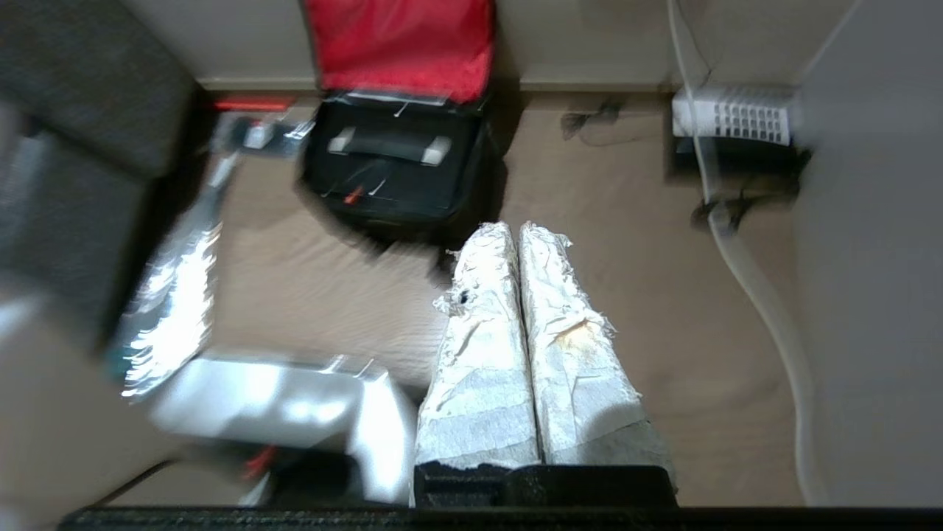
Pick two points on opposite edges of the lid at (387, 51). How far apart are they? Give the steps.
Physical span ~ 31.0 cm
Edges: (315, 51), (492, 51)
Apparent span = 492 - 315 = 177 px
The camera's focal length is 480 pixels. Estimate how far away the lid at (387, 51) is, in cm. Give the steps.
Distance from the camera = focal length * physical span / apparent span = 480 * 31.0 / 177 = 84.1 cm
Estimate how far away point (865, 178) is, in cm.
63.6
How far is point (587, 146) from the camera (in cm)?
93.2
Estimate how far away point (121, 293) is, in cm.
90.4
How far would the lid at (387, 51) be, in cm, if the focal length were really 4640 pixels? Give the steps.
Distance from the camera = focal length * physical span / apparent span = 4640 * 31.0 / 177 = 812.7 cm
